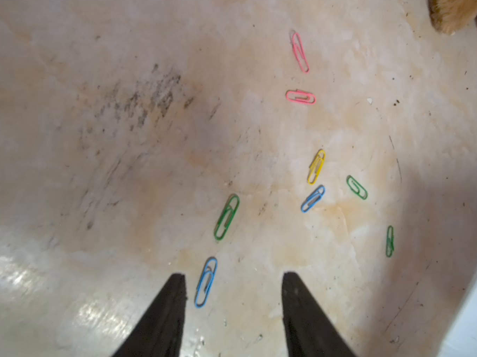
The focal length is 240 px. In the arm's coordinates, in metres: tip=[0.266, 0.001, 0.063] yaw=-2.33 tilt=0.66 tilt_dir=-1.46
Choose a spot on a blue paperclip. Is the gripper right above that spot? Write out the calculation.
Blue paperclip: at (206, 281)
Going straight down, the gripper lands at: (191, 242)
Offset right in the image ≈ 0.009 m
Offset up in the image ≈ -0.024 m
Image right, in the arm's axes = (cos(yaw), sin(yaw)) = (cos(-2.33), sin(-2.33)) = (-0.688, -0.725)
Image up, in the arm's axes = (-sin(yaw), cos(yaw)) = (0.725, -0.688)
Move = offset right × image right + offset up × image up = 0.009 × (-0.688, -0.725) + (-0.024) × (0.725, -0.688) = (-0.024, 0.010) m
Goal = tip + move = (0.266, 0.001) + (-0.024, 0.010) = (0.242, 0.011) m
Length of the move = √((-0.024)² + 0.010²) = 0.026 m
Lined up (within 0.02 m)? 0.026 ≥ 0.02, so no
